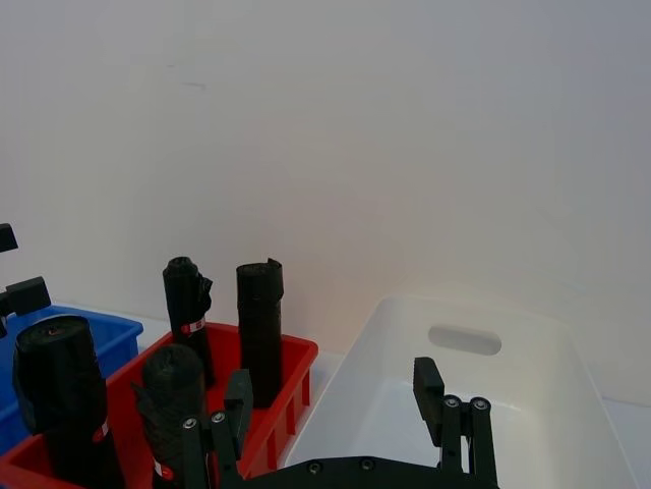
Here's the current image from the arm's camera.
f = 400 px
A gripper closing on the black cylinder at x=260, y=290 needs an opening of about 4.2 cm.
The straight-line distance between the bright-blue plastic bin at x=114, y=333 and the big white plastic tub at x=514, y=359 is 47.2 cm.
